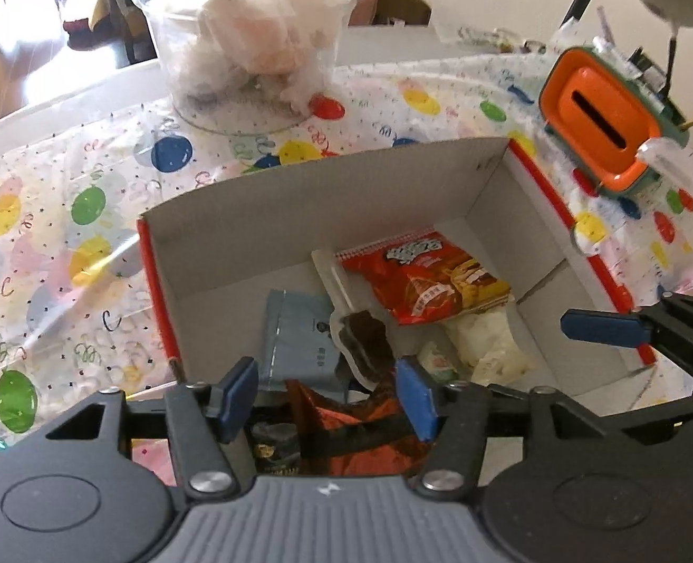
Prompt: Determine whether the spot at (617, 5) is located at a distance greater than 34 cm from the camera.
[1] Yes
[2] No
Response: [1] Yes

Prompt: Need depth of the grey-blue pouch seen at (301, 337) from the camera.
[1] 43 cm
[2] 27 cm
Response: [2] 27 cm

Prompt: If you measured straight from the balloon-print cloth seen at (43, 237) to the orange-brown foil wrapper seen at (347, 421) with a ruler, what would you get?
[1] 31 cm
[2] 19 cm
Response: [1] 31 cm

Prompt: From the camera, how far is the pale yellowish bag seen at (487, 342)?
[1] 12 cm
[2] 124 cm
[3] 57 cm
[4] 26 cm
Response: [4] 26 cm

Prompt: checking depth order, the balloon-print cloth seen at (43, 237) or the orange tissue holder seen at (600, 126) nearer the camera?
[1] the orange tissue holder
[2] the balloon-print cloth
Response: [2] the balloon-print cloth

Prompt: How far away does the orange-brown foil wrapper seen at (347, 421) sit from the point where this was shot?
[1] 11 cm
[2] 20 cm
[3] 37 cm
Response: [2] 20 cm

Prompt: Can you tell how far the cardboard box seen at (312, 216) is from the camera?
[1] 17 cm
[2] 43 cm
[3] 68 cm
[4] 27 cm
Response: [4] 27 cm

